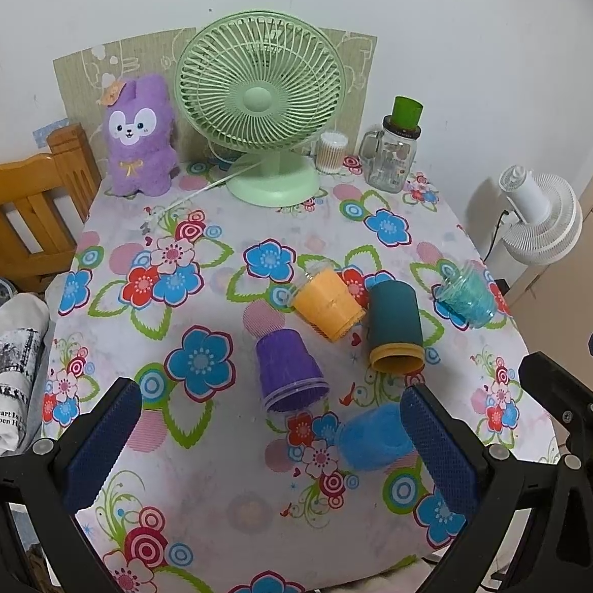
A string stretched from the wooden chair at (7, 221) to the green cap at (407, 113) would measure 93.3 cm.
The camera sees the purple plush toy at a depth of 45.0 cm.
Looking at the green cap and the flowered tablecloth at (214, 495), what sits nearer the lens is the flowered tablecloth.
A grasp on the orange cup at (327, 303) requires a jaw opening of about 7.3 cm.
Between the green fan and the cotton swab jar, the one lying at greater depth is the cotton swab jar.
